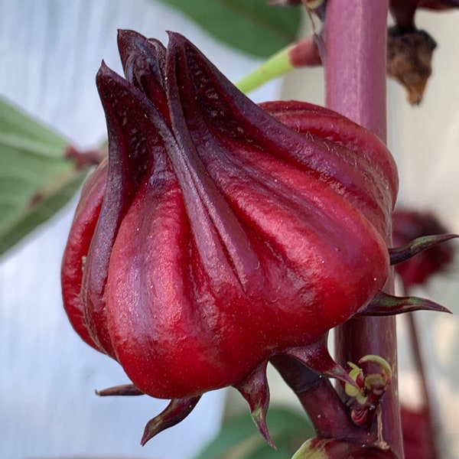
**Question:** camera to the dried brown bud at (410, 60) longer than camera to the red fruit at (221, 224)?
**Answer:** Yes

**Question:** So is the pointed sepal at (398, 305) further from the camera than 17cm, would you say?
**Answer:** No

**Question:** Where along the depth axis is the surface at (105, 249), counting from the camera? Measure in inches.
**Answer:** Close to 3.9in.

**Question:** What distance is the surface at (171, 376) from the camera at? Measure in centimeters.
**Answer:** Somewhere near 9.1cm.

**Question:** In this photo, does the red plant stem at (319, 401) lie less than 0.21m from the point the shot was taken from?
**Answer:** Yes

